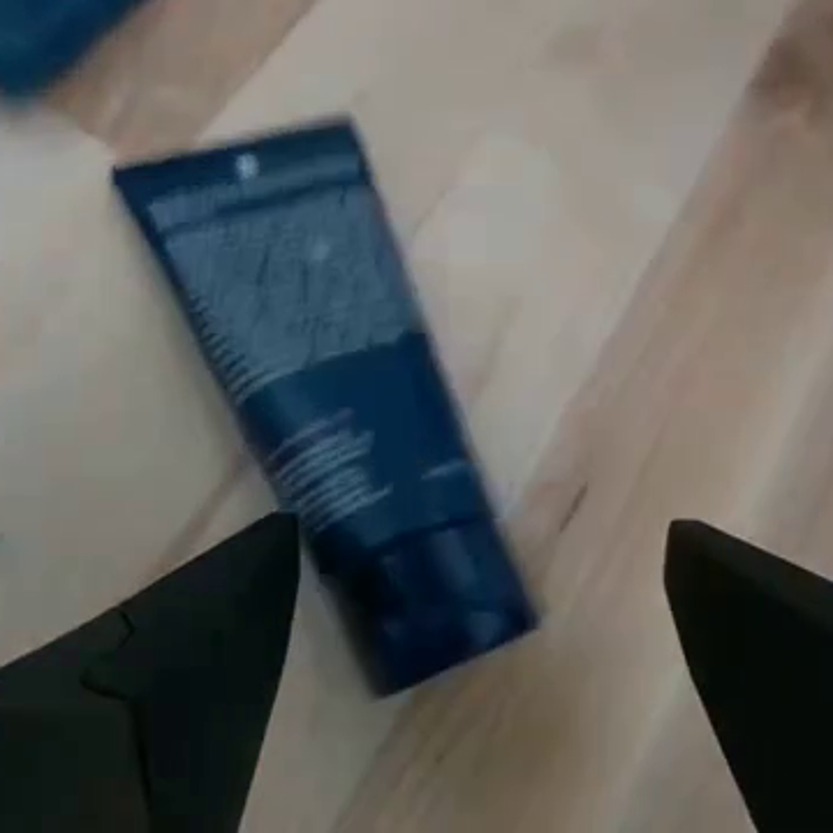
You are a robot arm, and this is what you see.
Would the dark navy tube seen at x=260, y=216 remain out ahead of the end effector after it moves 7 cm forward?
no

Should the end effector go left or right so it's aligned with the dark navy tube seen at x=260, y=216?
left

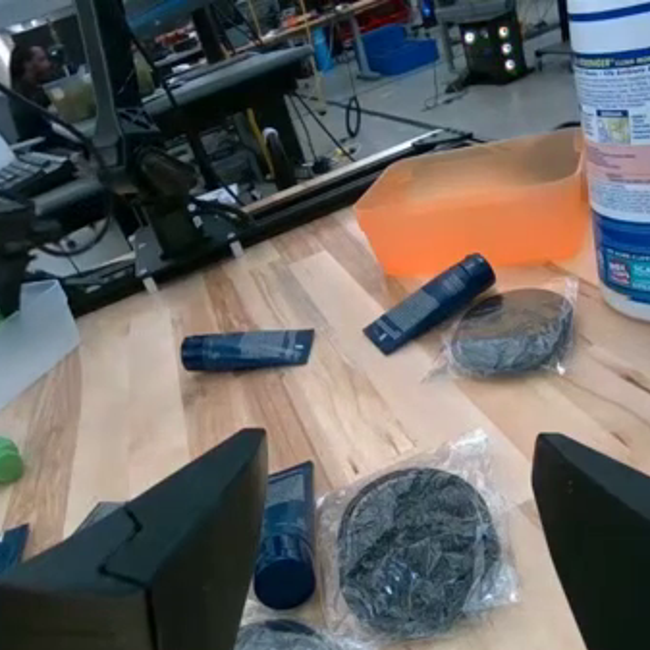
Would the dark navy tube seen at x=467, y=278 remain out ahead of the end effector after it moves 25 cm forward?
yes

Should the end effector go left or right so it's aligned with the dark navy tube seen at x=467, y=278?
right

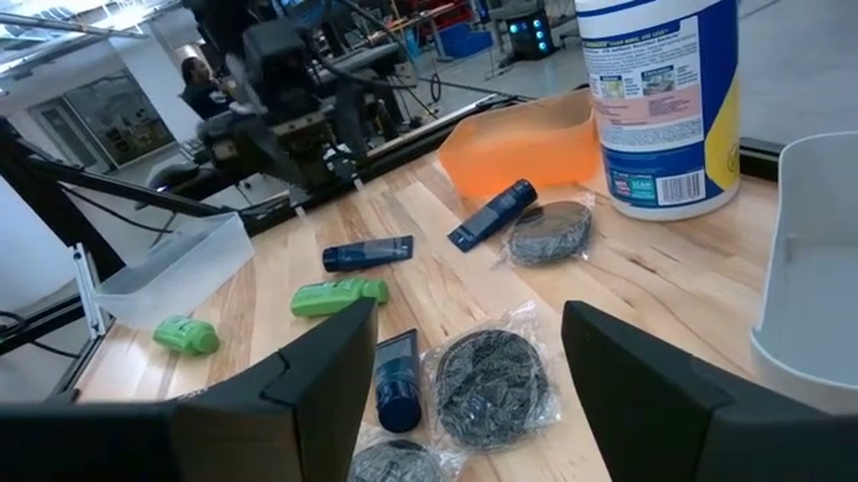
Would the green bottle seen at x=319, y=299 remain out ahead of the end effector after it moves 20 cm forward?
yes

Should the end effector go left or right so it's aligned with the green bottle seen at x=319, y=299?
left

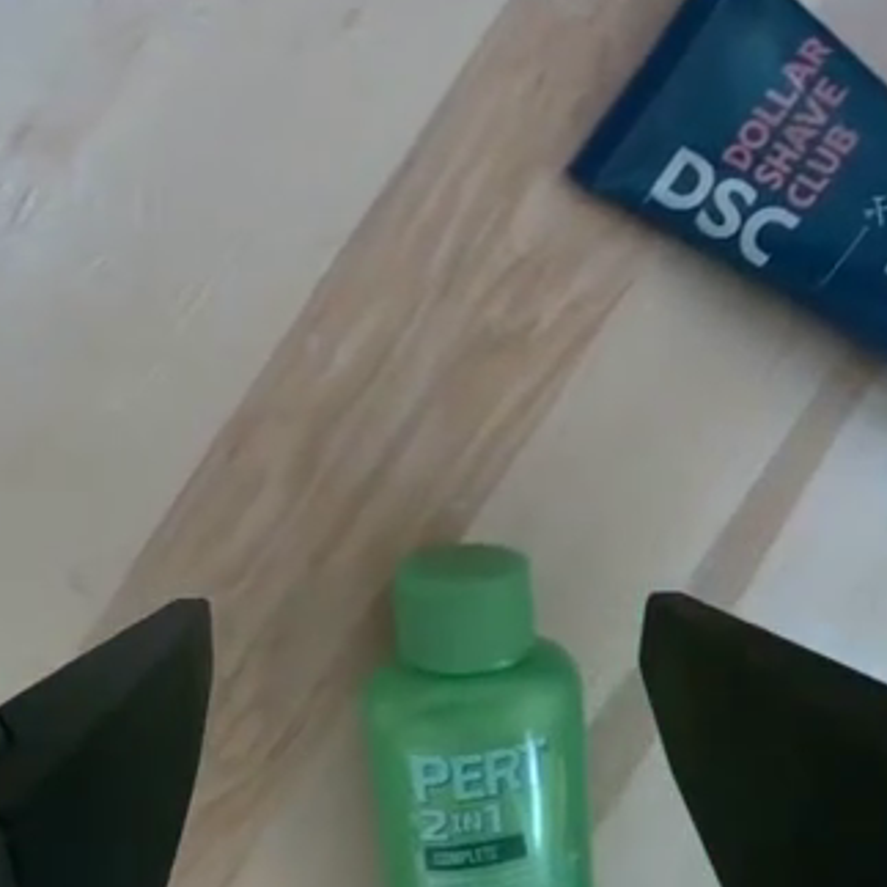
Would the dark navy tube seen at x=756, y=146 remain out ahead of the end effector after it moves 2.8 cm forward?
yes

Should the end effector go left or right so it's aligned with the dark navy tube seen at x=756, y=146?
right

